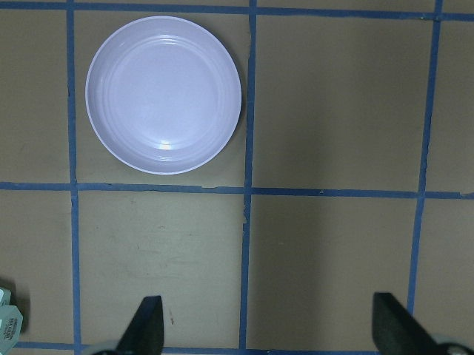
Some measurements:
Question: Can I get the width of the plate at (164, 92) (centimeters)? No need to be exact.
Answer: 20

